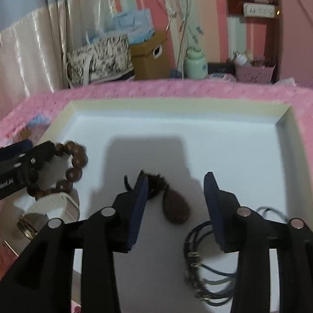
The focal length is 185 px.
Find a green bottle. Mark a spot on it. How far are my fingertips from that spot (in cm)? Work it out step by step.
Where the fingertips would meet: pixel (176, 180), depth ≈ 12.9 cm
Green bottle: pixel (195, 64), depth ≈ 85.7 cm
Ahead = object depth − fingertip depth = 85.7 − 12.9 = 72.8 cm
Right of the fingertips ≈ 9.9 cm
Down from the fingertips ≈ -35.0 cm
Straight-line distance = √(ahead² + right² + down²) = √(72.8² + 9.9² + (-35.0)²) = 81.4 cm
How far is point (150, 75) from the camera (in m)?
0.765
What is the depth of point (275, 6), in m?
0.584
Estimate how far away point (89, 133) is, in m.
0.258
